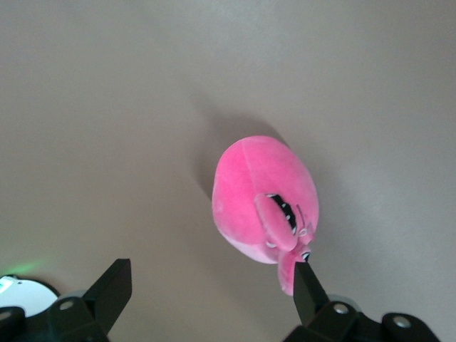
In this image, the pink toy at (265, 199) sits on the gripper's right.
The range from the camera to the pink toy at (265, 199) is 11.4 inches.
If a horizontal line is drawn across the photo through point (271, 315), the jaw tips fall above it.
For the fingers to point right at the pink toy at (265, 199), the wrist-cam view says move up.
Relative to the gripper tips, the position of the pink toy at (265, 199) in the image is higher.
